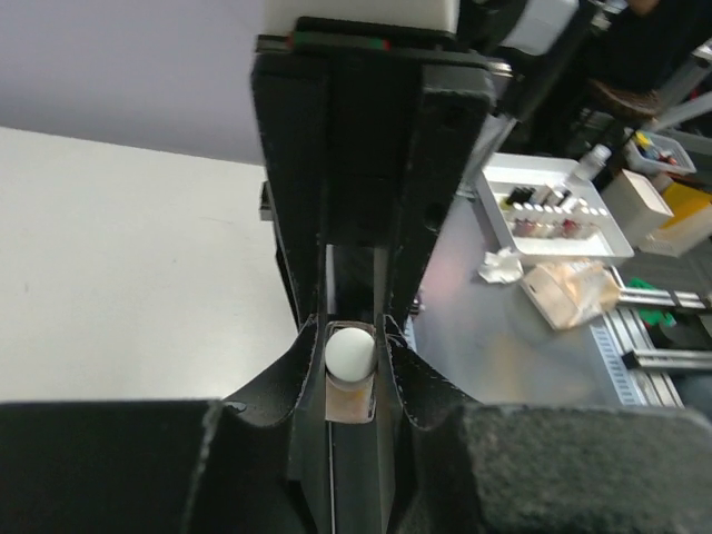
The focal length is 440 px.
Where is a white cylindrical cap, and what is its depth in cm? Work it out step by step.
Pixel: (349, 356)
Opposite edges: (349, 327), (349, 383)
Size in the image = 383 - 327 = 56 px
True size ≈ 1.6 cm
Depth = focal length × true size / size in the image = 440 × 1.6 / 56 = 12.6 cm
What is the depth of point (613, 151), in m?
2.21
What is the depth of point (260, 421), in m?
0.07
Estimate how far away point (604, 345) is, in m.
0.74
